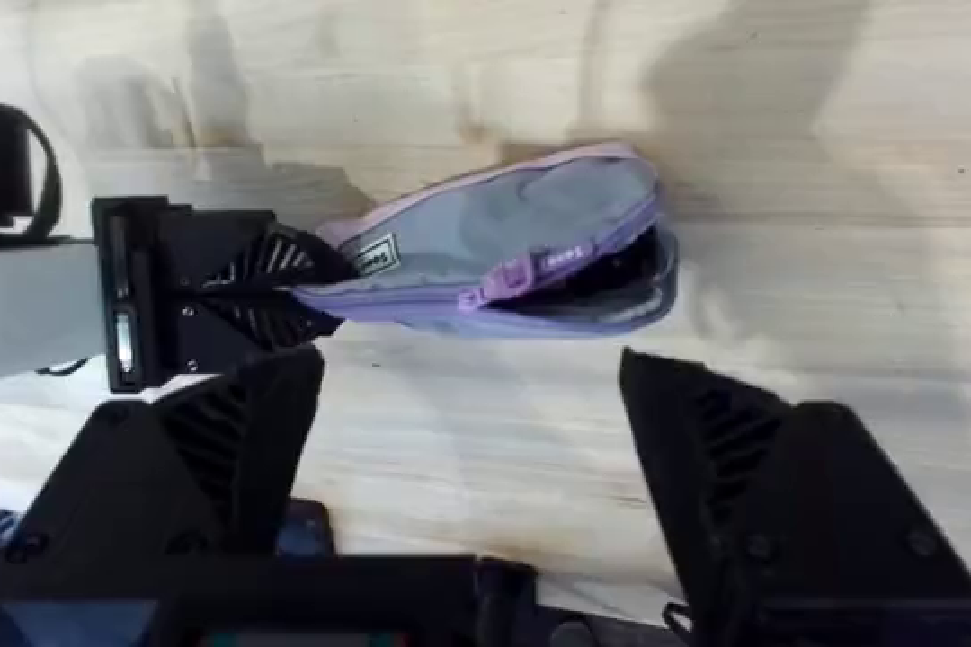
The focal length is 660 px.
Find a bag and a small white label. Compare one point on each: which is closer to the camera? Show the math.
Bag: pixel (524, 250), depth ≈ 30.7 cm
Small white label: pixel (376, 259), depth ≈ 37.5 cm
Depths: 30.7 < 37.5
Closer to the camera: bag
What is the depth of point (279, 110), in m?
0.414
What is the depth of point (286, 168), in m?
0.429
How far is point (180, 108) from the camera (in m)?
0.434
